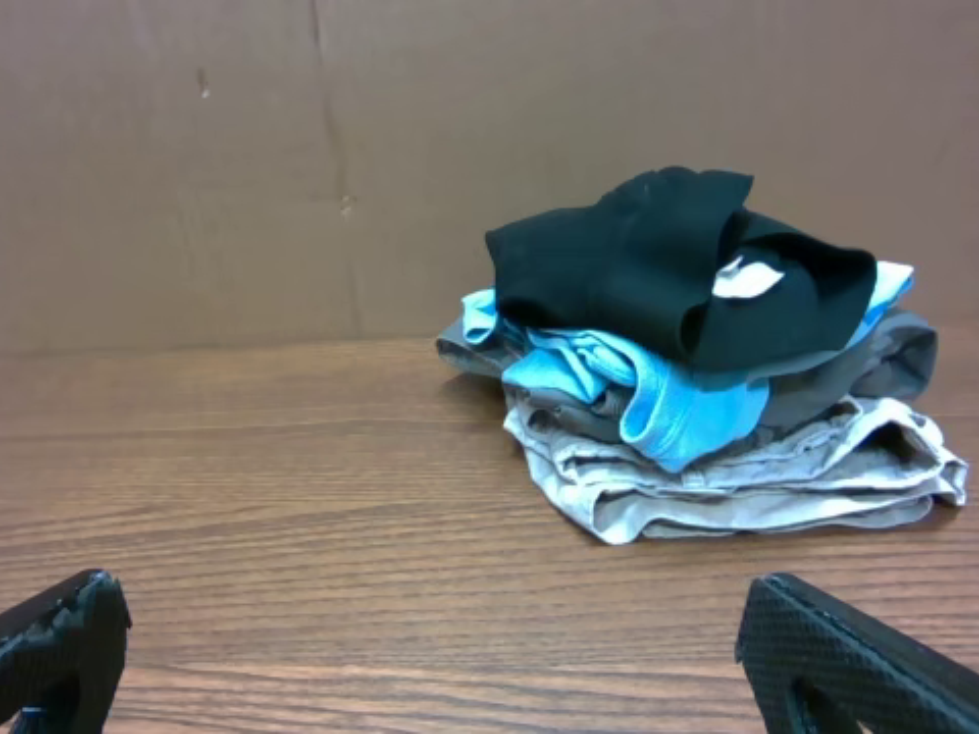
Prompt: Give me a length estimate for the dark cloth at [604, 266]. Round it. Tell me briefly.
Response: Maybe 21 centimetres.

